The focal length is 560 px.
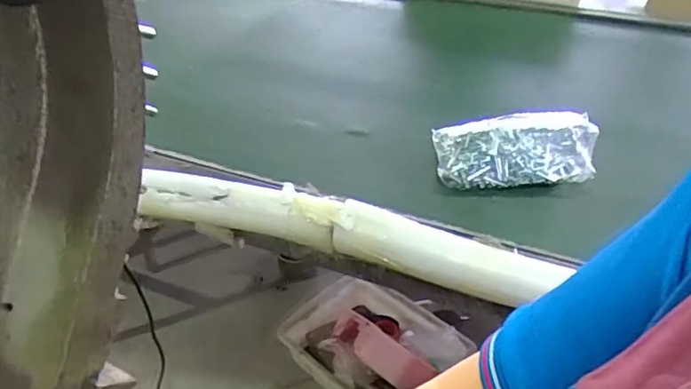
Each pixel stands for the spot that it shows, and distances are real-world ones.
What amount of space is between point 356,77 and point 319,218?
61.9cm

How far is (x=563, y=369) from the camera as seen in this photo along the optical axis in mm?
268

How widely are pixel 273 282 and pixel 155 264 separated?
1.456ft

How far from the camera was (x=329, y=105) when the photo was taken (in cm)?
124.6

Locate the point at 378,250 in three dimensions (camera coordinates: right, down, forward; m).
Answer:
(0.048, 0.081, 0.813)

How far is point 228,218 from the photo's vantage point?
90.0cm

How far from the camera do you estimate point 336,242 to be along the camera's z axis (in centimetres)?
84.2

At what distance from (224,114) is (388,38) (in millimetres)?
672

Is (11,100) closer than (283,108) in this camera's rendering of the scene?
Yes

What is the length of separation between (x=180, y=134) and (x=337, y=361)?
81.5 centimetres

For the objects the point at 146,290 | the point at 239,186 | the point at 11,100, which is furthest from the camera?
the point at 146,290

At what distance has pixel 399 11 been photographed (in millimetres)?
1759

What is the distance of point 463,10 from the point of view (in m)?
1.72

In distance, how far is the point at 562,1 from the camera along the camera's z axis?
1.79 m

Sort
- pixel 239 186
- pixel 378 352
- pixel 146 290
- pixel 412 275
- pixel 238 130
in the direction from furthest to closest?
pixel 146 290 > pixel 378 352 > pixel 238 130 > pixel 239 186 > pixel 412 275

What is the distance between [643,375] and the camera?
0.21 m

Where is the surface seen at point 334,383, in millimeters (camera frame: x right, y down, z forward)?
(-31, 526, 1559)

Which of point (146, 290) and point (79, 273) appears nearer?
point (79, 273)

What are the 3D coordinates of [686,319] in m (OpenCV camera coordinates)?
(0.126, 0.046, 0.207)

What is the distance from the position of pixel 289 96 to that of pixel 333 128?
112mm

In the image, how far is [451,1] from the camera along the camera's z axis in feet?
5.83

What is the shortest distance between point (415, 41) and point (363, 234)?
92.8 centimetres
